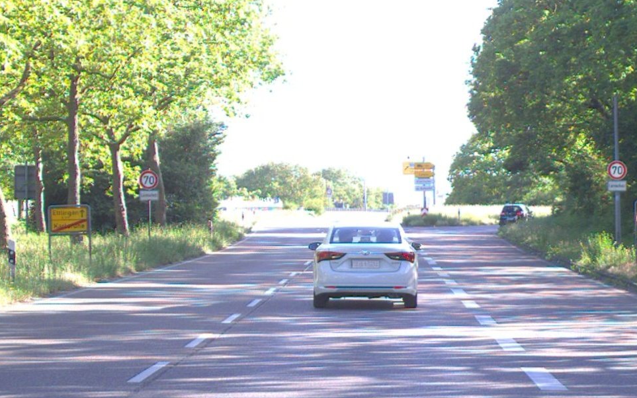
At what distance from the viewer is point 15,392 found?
69.1 feet

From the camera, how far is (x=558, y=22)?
72.8 metres

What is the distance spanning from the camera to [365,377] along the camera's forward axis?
23.4 m

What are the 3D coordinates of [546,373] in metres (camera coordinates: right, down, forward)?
(2.41, 1.83, 23.90)

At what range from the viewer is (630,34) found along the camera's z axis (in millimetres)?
51067

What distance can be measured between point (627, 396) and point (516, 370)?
3.78m

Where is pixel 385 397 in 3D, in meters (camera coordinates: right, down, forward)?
(0.61, 1.80, 20.71)

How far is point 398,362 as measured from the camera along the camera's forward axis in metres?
25.9

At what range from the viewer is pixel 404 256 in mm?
37042

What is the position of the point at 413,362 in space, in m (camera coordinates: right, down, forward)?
(1.09, 1.86, 25.90)

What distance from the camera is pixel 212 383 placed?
878 inches

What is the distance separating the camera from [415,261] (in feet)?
122

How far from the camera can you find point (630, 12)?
51133 millimetres
